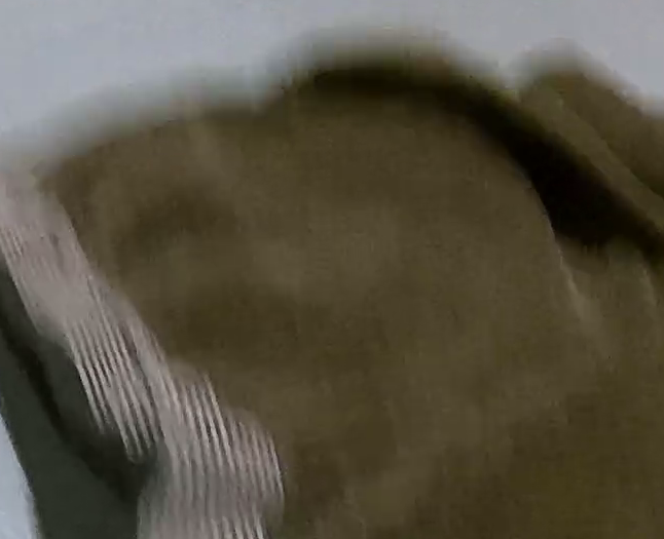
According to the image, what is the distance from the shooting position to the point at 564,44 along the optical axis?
664 mm

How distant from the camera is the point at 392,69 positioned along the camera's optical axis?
1.097 ft

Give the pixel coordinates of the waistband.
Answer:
[199,493]

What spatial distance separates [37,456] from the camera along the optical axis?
0.230 m

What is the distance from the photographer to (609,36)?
0.729 m

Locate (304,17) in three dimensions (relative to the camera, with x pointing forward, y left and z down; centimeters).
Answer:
(55.8, 1.2, -18.8)

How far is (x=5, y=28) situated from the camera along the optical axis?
1.512 feet

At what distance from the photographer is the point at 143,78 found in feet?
1.444

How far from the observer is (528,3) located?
2.394 ft

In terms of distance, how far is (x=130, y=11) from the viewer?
0.509 metres
